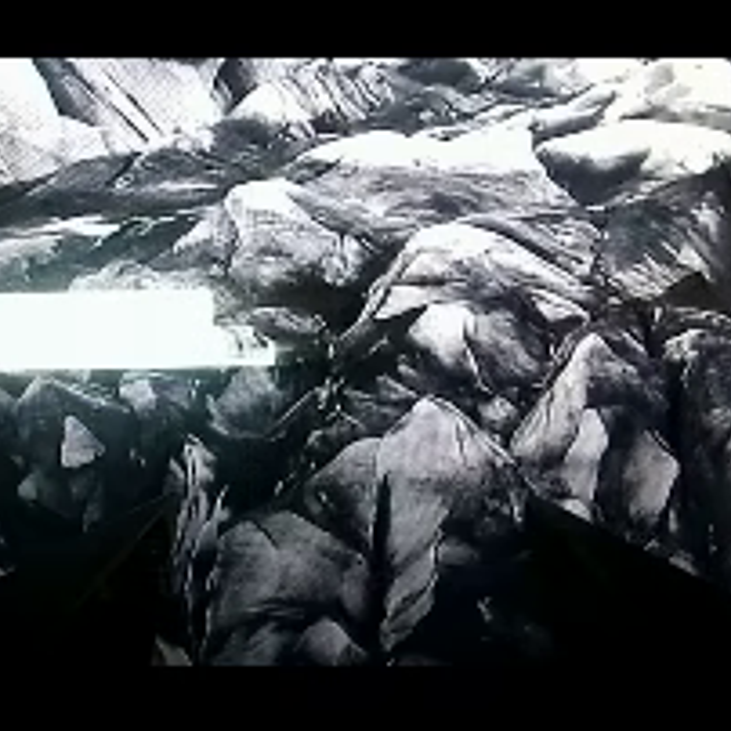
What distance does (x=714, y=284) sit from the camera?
0.307 metres

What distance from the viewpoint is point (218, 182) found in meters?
0.298

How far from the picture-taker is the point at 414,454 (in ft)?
1.052

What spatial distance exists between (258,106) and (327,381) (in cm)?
9.8

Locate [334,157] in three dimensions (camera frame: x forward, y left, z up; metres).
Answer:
(0.297, 0.010, 0.071)

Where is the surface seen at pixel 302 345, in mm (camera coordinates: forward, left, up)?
(311, 23, 7)

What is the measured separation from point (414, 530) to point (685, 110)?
17.5 cm

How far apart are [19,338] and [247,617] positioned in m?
0.135

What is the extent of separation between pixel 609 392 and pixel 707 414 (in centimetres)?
3.7

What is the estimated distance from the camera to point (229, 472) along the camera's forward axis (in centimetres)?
32.1

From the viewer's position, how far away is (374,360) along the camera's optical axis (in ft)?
1.026

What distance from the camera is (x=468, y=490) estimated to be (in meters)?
0.324

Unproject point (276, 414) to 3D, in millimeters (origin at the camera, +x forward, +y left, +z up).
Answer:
(317, 32, -18)

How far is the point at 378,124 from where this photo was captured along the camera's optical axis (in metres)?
0.295

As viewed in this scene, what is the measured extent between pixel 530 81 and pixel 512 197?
3.8 centimetres

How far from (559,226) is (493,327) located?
4.1cm

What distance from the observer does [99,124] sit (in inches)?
11.53

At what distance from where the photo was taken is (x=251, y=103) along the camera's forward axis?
0.293 metres
